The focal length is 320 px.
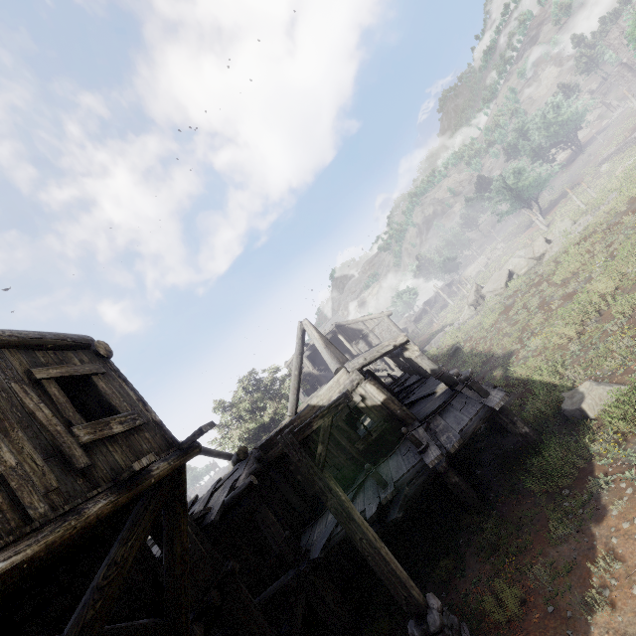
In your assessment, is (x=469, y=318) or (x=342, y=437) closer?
(x=342, y=437)

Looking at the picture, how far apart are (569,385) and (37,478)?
1206 centimetres

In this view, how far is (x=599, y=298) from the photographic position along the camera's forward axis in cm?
1141

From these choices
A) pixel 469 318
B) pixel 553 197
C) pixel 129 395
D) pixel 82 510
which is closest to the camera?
pixel 82 510

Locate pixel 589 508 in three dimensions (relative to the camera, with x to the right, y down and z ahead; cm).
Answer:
(500, 350, 585)

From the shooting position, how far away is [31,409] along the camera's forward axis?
4281 millimetres

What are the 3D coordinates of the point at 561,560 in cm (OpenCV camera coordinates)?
(419, 417, 546)

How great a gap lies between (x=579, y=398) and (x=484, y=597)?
5302mm

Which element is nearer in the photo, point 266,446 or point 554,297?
point 266,446

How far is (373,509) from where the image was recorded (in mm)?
8328

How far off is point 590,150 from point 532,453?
3176 inches

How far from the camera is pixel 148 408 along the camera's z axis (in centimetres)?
617

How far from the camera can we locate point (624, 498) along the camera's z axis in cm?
546

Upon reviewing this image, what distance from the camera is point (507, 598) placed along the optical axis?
543cm

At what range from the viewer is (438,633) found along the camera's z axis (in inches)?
191

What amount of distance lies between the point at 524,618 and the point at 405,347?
745cm

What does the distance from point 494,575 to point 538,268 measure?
1904cm

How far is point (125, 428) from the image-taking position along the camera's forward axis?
207 inches

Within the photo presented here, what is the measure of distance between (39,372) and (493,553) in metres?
9.13

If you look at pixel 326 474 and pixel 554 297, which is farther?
pixel 554 297

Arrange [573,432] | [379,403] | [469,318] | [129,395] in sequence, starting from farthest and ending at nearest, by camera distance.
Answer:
1. [469,318]
2. [379,403]
3. [573,432]
4. [129,395]

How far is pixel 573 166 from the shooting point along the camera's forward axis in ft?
213

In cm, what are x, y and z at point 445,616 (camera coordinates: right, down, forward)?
(206, 483, 514)
